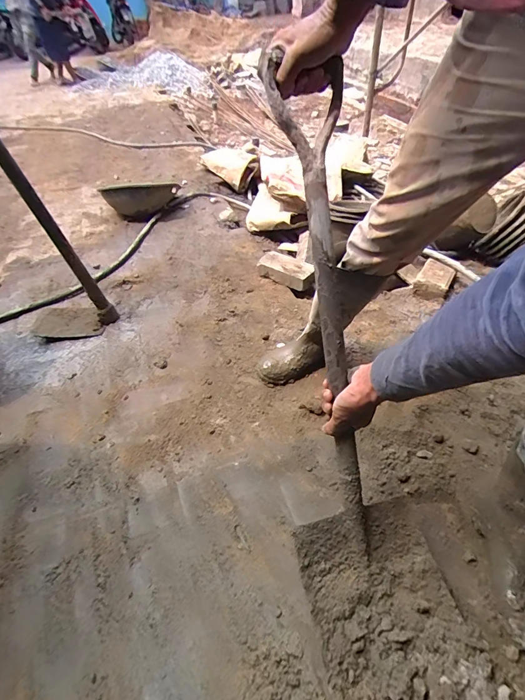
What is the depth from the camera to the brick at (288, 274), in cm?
137.4
